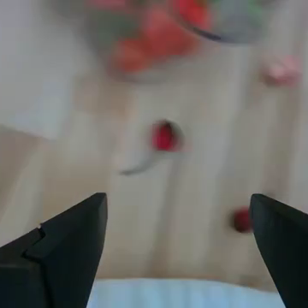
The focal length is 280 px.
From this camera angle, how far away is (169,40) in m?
0.186

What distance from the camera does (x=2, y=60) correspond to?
17.5cm

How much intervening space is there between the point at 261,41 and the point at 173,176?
155 mm

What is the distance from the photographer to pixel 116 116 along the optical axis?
20.3 centimetres

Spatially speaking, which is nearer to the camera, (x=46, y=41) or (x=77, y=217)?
(x=77, y=217)

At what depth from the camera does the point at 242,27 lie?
0.823ft

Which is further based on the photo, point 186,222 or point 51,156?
point 186,222

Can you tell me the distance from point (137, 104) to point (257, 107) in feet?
0.381

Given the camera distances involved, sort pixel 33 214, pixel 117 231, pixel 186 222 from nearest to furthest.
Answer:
pixel 33 214, pixel 117 231, pixel 186 222

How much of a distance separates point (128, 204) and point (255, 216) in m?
0.117

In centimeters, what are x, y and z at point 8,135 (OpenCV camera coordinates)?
(-9.2, -1.2, 17.5)

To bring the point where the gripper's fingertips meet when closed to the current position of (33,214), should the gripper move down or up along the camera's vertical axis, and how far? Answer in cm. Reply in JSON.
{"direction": "down", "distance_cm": 1.9}

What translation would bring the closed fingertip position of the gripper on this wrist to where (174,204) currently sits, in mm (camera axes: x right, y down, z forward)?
(6, 20, 109)

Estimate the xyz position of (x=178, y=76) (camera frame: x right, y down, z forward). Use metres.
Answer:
(0.020, -0.062, 0.223)

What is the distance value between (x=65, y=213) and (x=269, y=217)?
0.216 ft

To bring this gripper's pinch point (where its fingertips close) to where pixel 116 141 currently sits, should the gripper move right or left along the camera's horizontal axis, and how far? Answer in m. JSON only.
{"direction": "left", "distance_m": 0.037}

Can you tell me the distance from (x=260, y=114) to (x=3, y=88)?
20.9 cm

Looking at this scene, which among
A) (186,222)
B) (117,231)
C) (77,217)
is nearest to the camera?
(77,217)

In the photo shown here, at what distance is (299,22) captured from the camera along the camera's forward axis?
0.916 feet

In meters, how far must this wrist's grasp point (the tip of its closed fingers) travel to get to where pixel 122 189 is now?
0.099

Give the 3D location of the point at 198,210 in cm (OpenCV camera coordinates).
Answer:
(3.7, 4.7, 22.7)

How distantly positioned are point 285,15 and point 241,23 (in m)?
0.058

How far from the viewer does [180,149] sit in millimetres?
222

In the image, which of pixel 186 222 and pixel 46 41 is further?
pixel 186 222

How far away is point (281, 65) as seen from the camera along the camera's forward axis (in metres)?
0.245

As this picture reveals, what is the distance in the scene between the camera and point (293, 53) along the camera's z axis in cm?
27.4

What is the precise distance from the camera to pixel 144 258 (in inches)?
8.16
